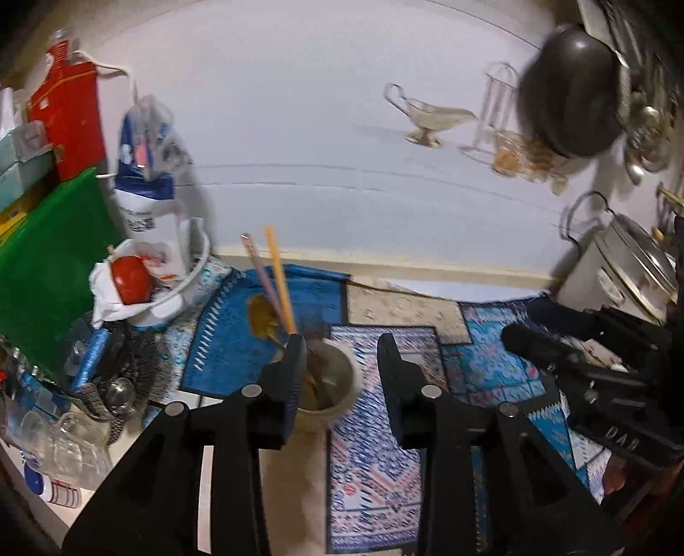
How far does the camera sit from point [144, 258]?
27.0 cm.
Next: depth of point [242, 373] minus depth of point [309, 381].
5.5 cm.
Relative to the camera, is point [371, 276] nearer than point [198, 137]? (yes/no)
No.
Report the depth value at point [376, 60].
24.2 cm.
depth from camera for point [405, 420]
7.4 cm.
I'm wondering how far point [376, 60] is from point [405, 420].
35.4 cm.
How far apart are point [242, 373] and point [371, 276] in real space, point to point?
26.6 cm.
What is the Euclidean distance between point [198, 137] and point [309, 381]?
36.2 cm.
